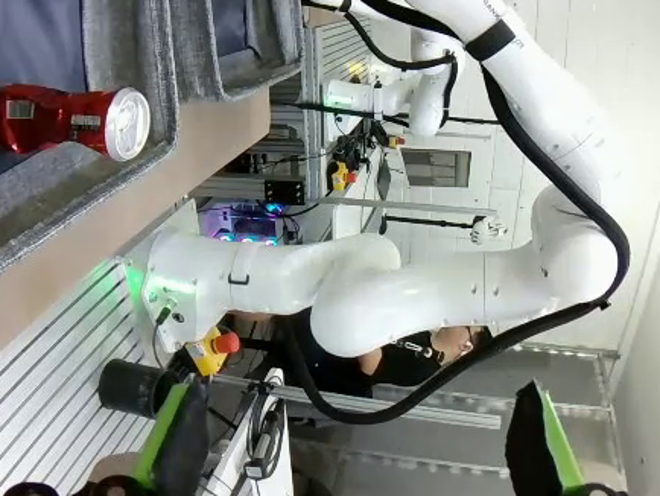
<question>Could you work out the distance between the spot at (265, 160) and the spot at (111, 375)?
[a] 535 cm
[b] 147 cm
[c] 280 cm</question>
<answer>b</answer>
<question>From where this photo was taken, how far away is the spot at (130, 163)?
[a] 47 cm
[b] 93 cm
[c] 24 cm
[d] 183 cm</question>
<answer>a</answer>
<question>Quick one: how much further out is the spot at (265, 160) than the spot at (93, 376)?
[a] 139 cm
[b] 361 cm
[c] 87 cm
[d] 224 cm</question>
<answer>a</answer>
<question>Which of the spot at (285, 257) and the spot at (46, 212) is the camera farther from?
[a] the spot at (285, 257)
[b] the spot at (46, 212)</question>
<answer>a</answer>
<question>Tell me the distance between the camera and the spot at (111, 375).
[a] 110 cm
[b] 77 cm</question>
<answer>b</answer>
